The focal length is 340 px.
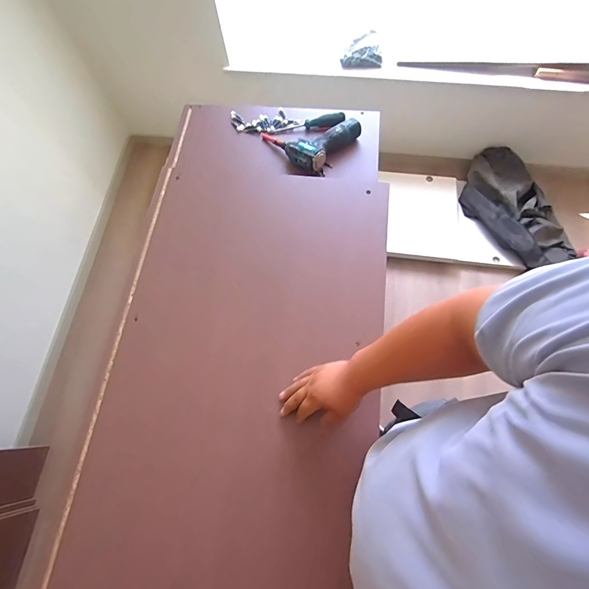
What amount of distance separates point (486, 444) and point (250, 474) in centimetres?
51.9

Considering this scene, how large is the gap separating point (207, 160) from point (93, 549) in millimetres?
892

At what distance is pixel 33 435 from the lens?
4.476 feet

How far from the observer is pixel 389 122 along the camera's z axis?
1.645 meters

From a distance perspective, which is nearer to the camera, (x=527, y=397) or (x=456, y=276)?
(x=527, y=397)

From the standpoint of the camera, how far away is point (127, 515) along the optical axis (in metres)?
0.631

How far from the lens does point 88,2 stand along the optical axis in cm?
135.7

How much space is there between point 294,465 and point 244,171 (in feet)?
2.338

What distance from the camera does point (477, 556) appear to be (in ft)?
0.734

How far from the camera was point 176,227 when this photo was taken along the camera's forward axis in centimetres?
80.7

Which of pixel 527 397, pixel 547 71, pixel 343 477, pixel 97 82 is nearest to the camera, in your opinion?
pixel 527 397

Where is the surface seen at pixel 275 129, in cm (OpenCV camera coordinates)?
(-5.4, -47.3, 98.4)

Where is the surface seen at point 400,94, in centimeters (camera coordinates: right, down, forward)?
(46.4, -86.9, 149.0)

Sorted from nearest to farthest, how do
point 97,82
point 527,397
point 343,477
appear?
1. point 527,397
2. point 343,477
3. point 97,82

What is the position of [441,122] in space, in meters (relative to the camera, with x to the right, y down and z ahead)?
(0.687, -0.800, 1.597)

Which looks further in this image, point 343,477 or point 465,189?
point 465,189

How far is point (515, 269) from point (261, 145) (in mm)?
1245

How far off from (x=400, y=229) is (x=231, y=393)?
1392mm

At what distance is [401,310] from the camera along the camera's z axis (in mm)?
1541

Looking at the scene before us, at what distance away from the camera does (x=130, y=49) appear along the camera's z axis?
1508 mm

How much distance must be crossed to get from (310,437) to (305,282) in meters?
0.331

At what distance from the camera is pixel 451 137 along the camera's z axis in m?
1.669

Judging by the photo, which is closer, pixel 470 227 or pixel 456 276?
pixel 456 276
